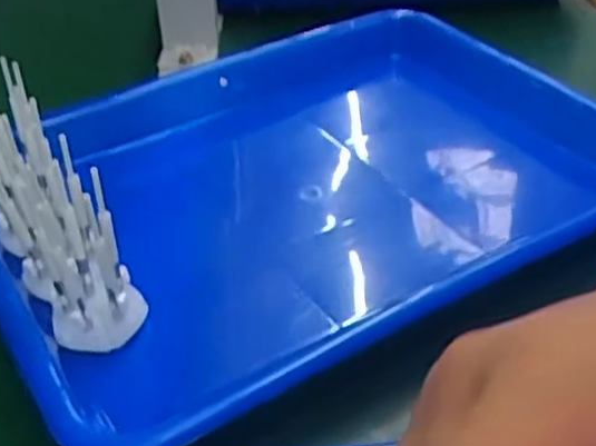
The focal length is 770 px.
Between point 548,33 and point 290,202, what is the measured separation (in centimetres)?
37.0

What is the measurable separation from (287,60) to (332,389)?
25.2 centimetres

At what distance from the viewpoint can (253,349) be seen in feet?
1.08

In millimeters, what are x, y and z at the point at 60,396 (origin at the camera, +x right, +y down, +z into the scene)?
(-85, 62, 276)

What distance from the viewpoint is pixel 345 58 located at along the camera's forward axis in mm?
519

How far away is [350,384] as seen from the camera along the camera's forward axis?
31.7 centimetres

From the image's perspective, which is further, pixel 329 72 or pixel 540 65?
pixel 540 65

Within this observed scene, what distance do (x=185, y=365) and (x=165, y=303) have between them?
3.5 centimetres

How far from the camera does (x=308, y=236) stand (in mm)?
387

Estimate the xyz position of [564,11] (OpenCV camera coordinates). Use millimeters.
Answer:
(224, -178, 649)

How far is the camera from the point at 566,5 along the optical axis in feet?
2.11

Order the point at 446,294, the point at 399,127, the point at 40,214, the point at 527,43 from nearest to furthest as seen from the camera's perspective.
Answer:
the point at 446,294 → the point at 40,214 → the point at 399,127 → the point at 527,43

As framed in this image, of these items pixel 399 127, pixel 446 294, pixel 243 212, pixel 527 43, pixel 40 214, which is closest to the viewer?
pixel 446 294

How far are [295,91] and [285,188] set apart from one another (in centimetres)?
10.8

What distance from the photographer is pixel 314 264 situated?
0.37m

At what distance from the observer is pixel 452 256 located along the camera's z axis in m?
0.37

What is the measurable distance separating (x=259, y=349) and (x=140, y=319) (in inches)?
2.06

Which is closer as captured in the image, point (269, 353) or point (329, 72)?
point (269, 353)

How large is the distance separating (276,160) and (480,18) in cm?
29.5

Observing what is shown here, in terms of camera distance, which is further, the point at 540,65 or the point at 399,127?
the point at 540,65

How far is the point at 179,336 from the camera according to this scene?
1.103 ft

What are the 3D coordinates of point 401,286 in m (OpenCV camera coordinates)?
(0.048, 0.030, 0.357)

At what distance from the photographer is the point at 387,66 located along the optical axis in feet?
1.76
